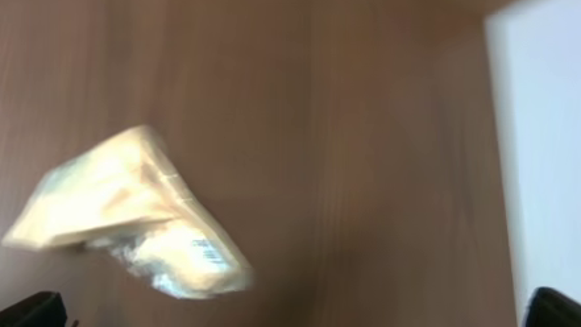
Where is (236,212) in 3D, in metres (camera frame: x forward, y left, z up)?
(0.462, 0.059, -0.053)

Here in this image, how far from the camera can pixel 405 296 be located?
1.791 feet

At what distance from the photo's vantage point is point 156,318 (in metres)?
0.399

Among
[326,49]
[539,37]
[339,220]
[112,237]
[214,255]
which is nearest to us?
[112,237]

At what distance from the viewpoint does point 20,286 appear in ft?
1.156

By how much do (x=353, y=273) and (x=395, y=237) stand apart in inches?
3.22

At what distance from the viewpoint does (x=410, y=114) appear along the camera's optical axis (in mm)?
622

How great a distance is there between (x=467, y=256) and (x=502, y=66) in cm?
32.8

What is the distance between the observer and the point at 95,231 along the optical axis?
340 mm

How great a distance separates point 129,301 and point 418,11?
58.2cm

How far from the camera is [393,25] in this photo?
646 mm

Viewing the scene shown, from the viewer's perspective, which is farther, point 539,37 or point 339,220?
point 539,37

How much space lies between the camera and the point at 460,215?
0.624m

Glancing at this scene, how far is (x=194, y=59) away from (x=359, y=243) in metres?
0.292

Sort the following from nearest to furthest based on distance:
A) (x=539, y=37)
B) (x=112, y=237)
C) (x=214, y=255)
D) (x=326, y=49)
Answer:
(x=112, y=237), (x=214, y=255), (x=326, y=49), (x=539, y=37)

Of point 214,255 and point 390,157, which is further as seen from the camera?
point 390,157

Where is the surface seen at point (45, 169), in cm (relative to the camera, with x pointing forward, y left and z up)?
(38.1, 22.5, -0.5)

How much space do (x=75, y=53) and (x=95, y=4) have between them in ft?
0.198

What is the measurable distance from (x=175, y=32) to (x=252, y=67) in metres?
0.096

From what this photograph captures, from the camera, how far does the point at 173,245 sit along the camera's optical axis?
1.267 feet

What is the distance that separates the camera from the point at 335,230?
1.698 ft

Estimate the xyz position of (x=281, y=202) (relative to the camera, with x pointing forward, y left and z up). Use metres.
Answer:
(0.490, 0.011, -0.044)

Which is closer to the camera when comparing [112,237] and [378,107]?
[112,237]
